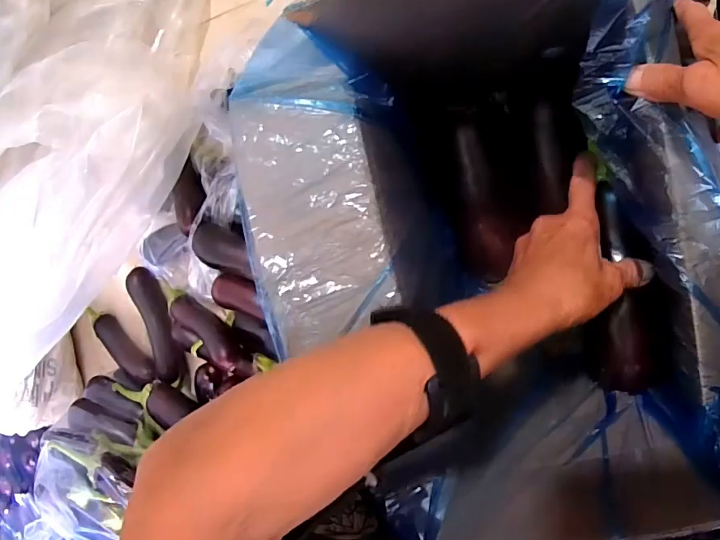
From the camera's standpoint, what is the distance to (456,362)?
0.781 feet

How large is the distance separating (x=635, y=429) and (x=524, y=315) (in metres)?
0.136

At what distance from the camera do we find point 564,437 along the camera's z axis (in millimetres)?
322

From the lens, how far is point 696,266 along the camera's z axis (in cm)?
24.2

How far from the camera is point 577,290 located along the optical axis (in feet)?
0.910

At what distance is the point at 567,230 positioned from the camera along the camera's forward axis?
307 mm

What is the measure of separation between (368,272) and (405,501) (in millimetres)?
139

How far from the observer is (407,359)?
230 millimetres

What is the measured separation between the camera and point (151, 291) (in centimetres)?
77.4

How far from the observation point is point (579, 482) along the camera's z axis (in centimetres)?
26.0

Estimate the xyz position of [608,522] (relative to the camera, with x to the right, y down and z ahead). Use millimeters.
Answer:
(125, 135, 215)

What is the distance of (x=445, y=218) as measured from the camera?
41.5 centimetres

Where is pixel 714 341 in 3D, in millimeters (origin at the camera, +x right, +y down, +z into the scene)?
(214, 41, 247)

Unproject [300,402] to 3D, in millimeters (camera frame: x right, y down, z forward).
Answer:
(-27, 54, 204)
